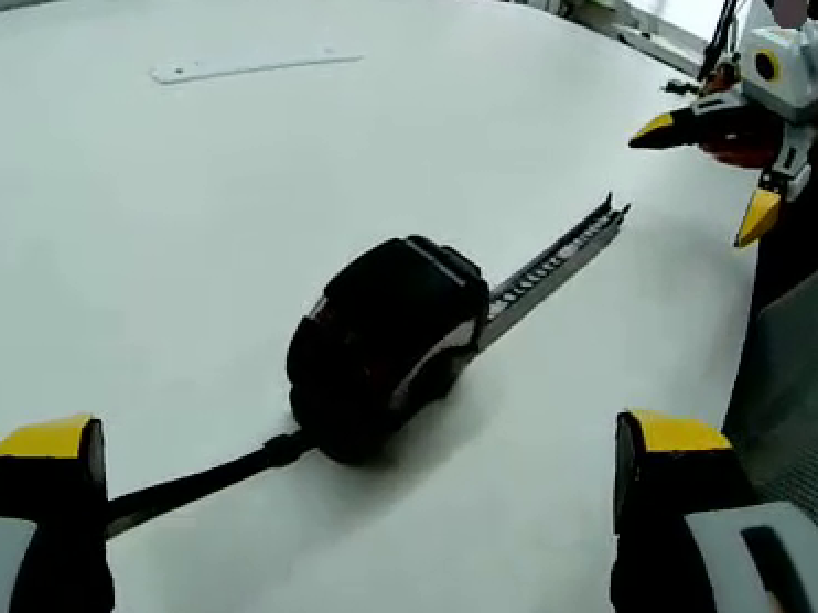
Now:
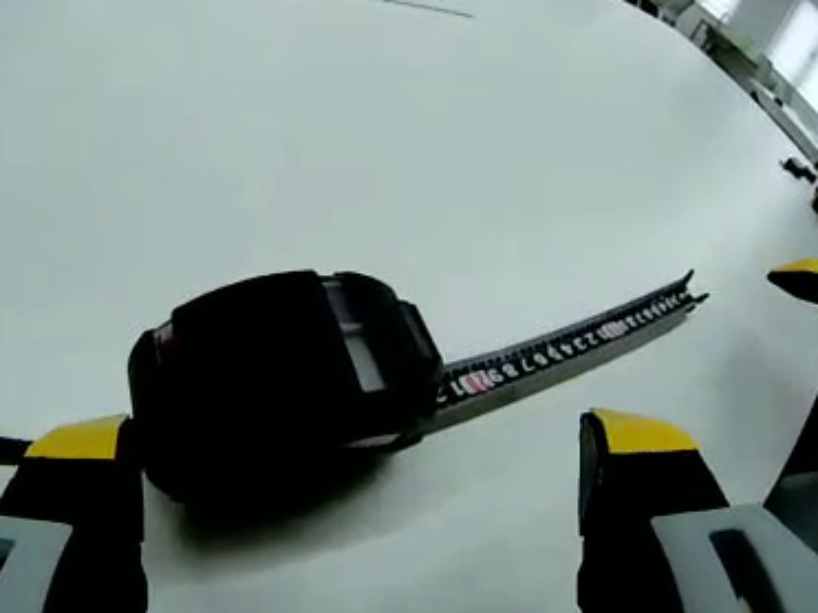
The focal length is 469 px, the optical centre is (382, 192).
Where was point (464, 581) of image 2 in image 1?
[549, 451]
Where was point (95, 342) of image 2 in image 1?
[198, 390]
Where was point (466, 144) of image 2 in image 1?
[399, 159]
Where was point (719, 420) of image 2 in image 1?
[679, 289]
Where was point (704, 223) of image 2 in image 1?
[608, 157]
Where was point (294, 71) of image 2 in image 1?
[244, 144]
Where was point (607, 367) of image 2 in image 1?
[573, 278]
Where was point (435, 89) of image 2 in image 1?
[357, 125]
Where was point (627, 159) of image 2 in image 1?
[527, 130]
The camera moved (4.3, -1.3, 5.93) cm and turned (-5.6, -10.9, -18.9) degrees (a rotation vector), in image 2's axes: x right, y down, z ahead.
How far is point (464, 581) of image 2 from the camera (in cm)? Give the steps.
In image 1: (549, 451)
Lens distortion: too large to triangulate
Depth by eye ≈ 12.6 cm
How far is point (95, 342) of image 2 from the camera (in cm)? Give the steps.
In image 1: (198, 390)
Lens distortion: too large to triangulate
Depth by eye ≈ 15.0 cm
